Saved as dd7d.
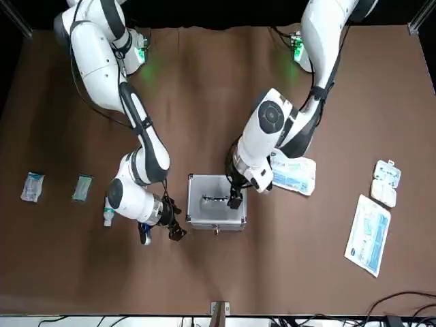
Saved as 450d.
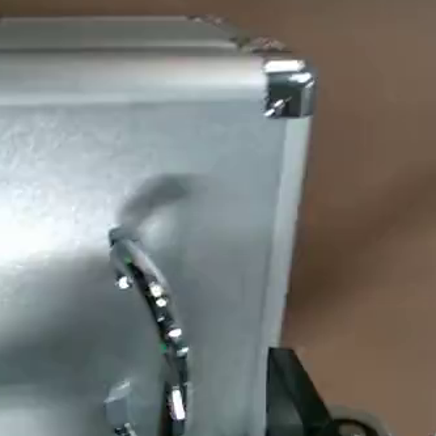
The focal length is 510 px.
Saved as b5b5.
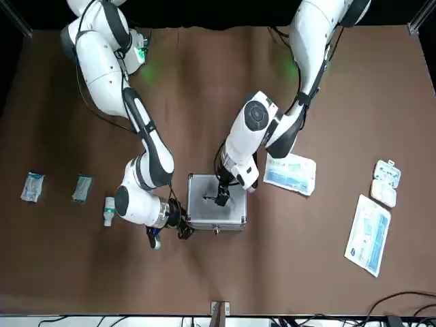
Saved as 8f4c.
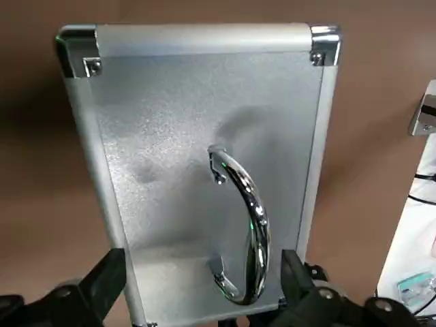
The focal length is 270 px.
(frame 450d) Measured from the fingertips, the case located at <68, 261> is 6 cm away.
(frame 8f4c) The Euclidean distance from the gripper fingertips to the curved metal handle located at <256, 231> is 3 cm.
